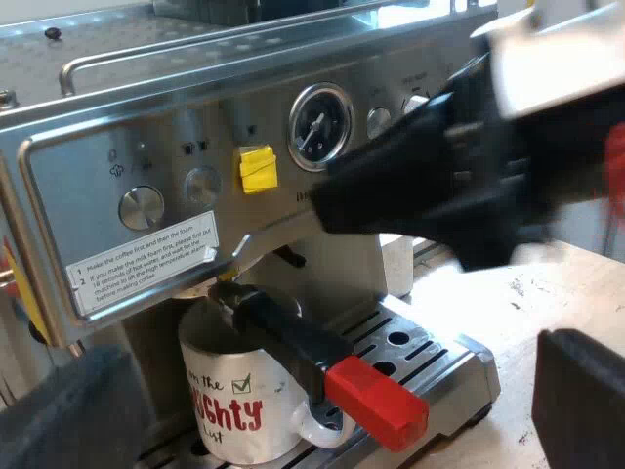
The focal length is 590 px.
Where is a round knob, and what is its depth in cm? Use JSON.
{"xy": [142, 207], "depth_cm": 25.0}
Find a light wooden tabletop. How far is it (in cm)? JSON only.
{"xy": [508, 303], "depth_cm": 63.9}
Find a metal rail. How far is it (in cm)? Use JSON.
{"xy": [166, 47], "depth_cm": 24.9}
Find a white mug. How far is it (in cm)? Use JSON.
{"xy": [229, 410], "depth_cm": 37.1}
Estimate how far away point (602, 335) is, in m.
0.58
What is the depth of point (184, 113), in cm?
24.9
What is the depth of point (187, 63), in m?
0.25
